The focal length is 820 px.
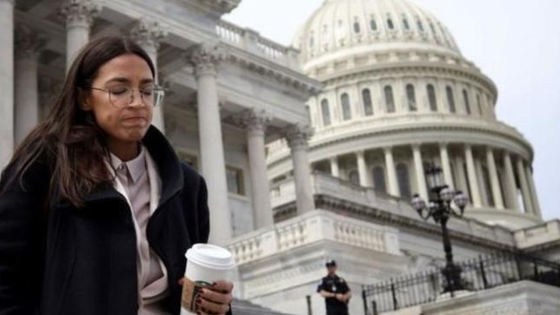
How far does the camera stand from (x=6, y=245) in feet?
8.20

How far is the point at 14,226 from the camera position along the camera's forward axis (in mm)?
2538

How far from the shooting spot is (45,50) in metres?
29.2

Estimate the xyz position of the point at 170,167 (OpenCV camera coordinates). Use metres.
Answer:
(-0.39, 0.04, 2.92)

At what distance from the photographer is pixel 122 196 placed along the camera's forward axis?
8.56 ft

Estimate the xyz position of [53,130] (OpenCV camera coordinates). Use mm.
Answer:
(-770, -93, 2763)

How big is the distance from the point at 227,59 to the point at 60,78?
285 inches

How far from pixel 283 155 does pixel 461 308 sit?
5703 cm

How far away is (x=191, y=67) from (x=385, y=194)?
87.1 ft

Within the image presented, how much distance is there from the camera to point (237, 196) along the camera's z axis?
3808 cm

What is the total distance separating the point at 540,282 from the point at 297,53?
2036 centimetres

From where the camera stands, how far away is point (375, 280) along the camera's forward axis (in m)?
25.1

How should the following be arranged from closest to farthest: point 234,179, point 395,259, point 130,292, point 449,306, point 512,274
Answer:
1. point 130,292
2. point 449,306
3. point 395,259
4. point 512,274
5. point 234,179

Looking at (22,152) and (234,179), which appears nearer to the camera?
(22,152)

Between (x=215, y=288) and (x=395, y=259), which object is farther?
(x=395, y=259)

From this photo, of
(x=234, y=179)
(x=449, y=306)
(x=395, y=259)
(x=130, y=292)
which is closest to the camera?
(x=130, y=292)

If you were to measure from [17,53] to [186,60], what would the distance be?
6.25 metres

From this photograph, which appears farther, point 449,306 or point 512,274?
point 512,274

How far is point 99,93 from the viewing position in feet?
9.23

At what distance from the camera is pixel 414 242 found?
51701mm

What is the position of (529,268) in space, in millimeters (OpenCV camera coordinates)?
(8798, 3935, 29769)

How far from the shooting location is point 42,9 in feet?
90.2

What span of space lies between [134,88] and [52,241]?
62 centimetres
